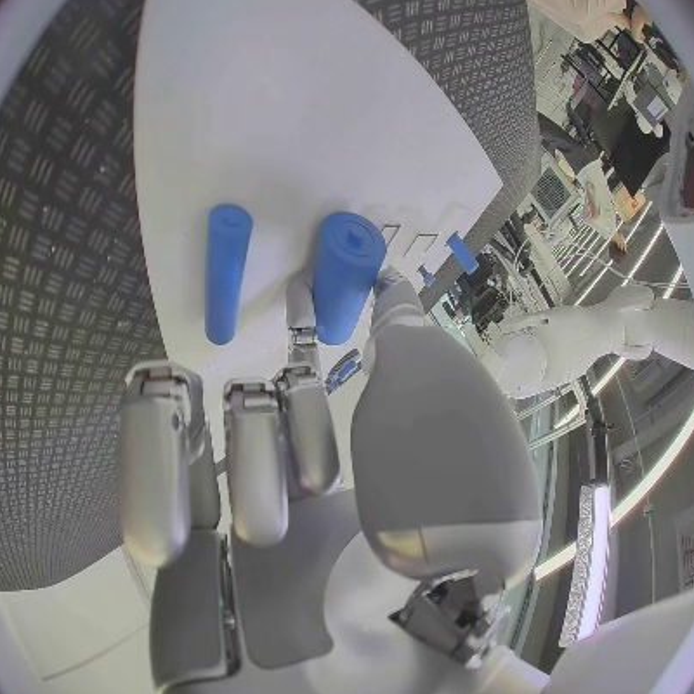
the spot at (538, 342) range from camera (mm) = 298
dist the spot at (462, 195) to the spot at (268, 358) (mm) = 218
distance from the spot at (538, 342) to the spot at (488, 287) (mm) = 1478
